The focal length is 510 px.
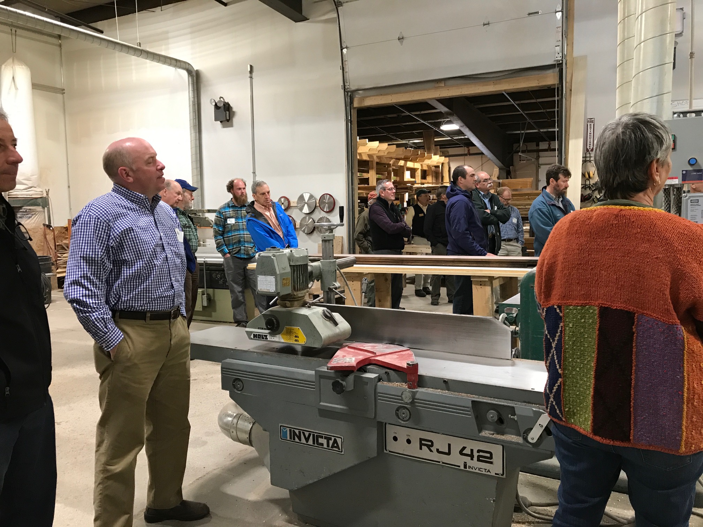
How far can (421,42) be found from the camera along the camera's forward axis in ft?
18.0

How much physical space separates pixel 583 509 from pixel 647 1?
7.92 ft

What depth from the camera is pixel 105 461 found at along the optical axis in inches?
66.2

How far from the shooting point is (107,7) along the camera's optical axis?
7.64m

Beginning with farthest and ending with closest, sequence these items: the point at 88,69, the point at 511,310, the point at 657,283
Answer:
the point at 88,69 → the point at 511,310 → the point at 657,283

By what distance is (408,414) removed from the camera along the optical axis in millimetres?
1472

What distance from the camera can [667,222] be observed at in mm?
1009

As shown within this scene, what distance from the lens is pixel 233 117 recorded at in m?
6.75

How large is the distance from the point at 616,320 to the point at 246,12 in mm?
6719

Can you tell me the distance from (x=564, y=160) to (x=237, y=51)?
4.34 meters

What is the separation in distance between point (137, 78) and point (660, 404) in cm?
813

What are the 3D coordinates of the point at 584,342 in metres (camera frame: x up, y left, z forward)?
(-0.17, -0.50, 1.09)

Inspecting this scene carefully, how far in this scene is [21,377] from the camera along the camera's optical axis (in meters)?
1.20

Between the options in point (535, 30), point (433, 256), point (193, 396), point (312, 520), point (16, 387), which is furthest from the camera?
point (535, 30)

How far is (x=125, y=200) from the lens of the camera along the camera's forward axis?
1.71 m

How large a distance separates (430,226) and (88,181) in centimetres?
597

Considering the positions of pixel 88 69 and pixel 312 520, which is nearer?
pixel 312 520

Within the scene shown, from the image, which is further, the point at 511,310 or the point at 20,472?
the point at 511,310

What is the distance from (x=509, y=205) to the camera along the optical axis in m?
6.07

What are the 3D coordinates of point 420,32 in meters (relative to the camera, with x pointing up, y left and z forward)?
(2.49, -0.75, 5.48)

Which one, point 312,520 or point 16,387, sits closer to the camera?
point 16,387

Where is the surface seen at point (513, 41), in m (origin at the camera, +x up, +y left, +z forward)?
(2.21, -1.61, 5.07)

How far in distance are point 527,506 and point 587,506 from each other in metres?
0.96
